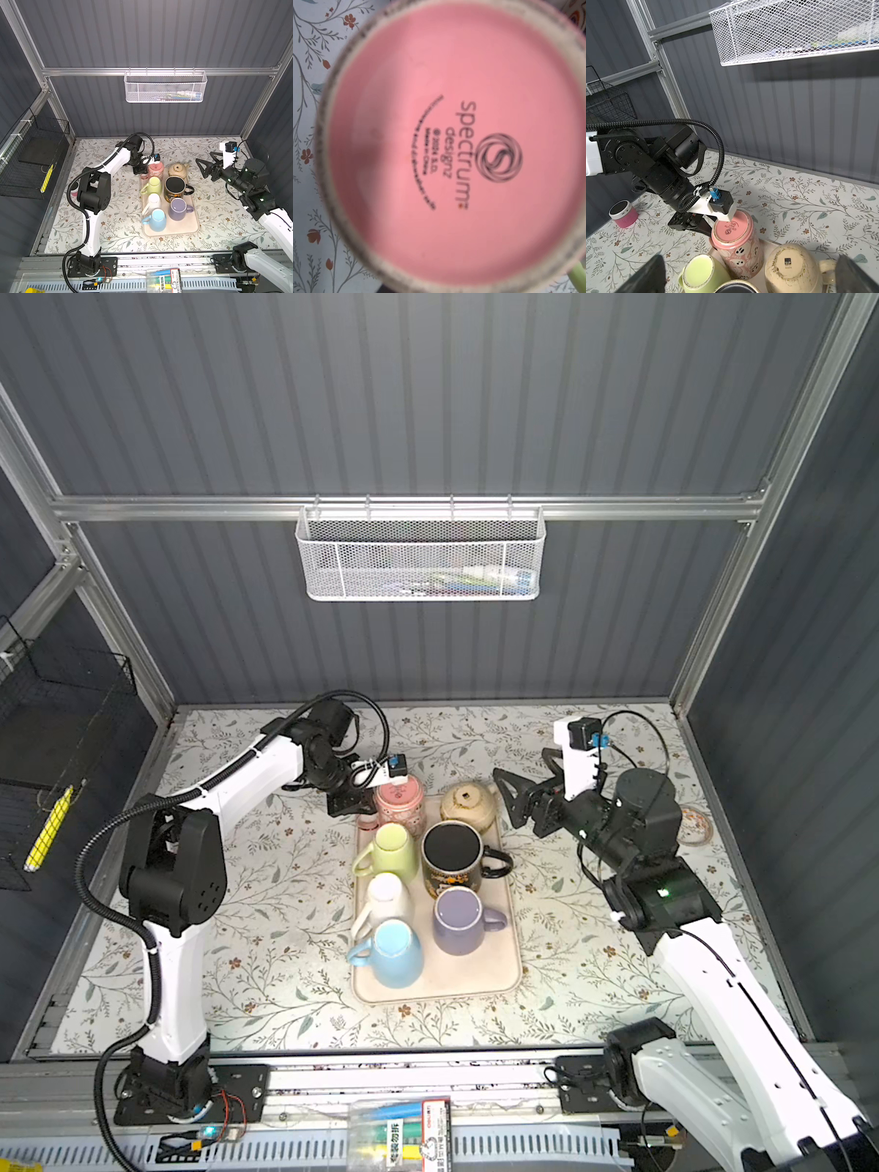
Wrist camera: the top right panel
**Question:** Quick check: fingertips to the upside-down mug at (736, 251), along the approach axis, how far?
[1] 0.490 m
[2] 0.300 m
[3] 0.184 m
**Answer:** [3] 0.184 m

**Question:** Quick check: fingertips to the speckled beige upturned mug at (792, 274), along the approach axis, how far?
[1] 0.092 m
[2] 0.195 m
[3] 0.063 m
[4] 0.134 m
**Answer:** [4] 0.134 m

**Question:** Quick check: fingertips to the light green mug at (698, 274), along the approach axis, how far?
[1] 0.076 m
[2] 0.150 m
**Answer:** [2] 0.150 m

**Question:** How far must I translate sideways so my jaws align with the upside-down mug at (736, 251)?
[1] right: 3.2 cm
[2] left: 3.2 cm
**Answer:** [2] left: 3.2 cm

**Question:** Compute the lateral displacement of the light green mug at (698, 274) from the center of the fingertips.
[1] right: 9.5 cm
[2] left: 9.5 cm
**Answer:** [2] left: 9.5 cm

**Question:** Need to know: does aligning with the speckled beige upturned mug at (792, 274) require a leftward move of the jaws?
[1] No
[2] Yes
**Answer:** [1] No

